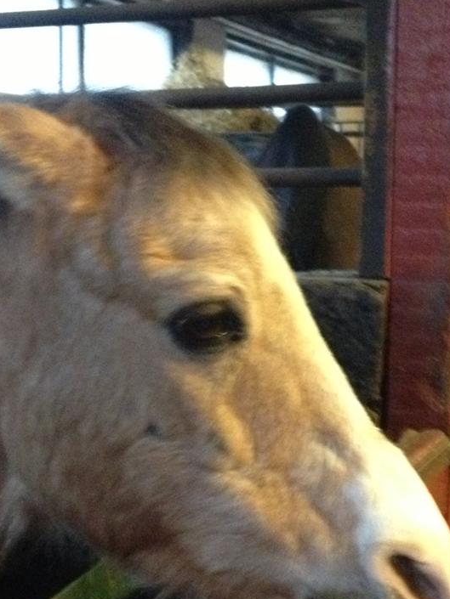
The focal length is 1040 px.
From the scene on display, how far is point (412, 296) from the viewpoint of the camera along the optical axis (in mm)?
1847

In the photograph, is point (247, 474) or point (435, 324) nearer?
point (247, 474)

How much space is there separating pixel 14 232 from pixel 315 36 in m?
10.1

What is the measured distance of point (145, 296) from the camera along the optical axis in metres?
1.24

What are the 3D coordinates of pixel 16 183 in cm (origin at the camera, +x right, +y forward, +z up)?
(-25, 127, 14)

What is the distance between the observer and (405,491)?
1152mm

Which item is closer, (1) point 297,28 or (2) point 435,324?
(2) point 435,324

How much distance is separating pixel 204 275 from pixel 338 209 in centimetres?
253

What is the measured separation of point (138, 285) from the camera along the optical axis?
4.09 ft

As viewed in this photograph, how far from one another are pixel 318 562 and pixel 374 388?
0.74m

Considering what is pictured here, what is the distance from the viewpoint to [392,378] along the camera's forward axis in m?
1.86

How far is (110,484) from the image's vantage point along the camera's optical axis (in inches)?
49.8

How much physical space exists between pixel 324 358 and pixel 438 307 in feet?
2.02

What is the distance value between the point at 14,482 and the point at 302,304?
43 centimetres

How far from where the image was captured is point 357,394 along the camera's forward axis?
188cm

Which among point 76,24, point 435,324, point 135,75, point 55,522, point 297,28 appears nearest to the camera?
point 55,522

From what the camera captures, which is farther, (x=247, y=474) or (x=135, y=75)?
(x=135, y=75)

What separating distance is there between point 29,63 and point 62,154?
5862mm

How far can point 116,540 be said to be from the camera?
1.28 meters

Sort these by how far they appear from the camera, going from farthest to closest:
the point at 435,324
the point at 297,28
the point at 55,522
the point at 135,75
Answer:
the point at 297,28 > the point at 135,75 > the point at 435,324 > the point at 55,522

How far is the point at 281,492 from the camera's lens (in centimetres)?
118

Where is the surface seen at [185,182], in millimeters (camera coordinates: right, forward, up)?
(-49, 1297, 146)

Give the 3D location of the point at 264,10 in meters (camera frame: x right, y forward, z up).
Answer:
(0.08, 2.17, 0.60)
